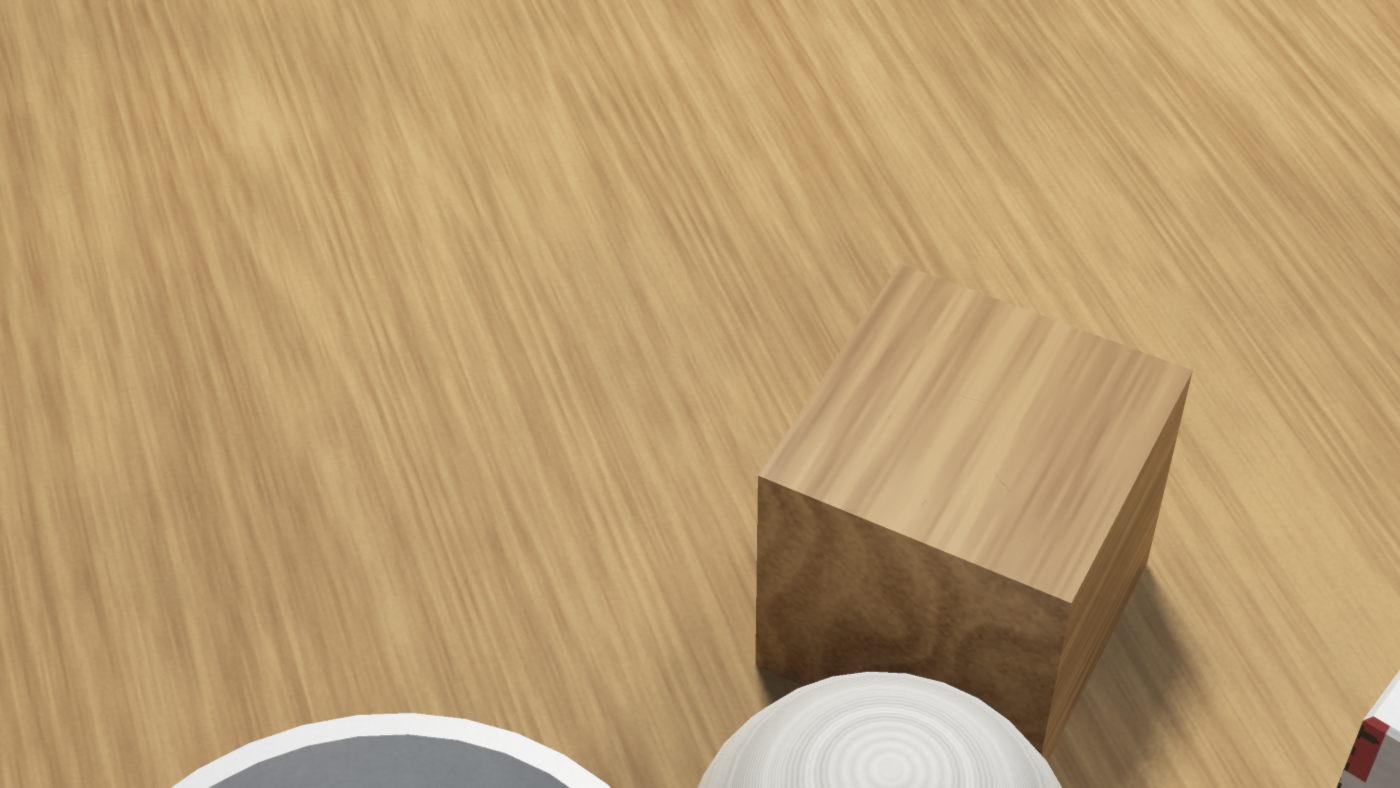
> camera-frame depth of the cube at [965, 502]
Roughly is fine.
Roughly 32 centimetres.
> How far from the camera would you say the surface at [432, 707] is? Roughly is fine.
Roughly 36 centimetres.
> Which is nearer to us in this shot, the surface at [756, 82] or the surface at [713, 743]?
The surface at [713, 743].
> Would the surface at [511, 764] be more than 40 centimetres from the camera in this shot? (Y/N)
N.
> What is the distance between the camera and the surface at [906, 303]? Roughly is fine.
Roughly 35 centimetres.
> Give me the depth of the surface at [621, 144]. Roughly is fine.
Roughly 45 centimetres.
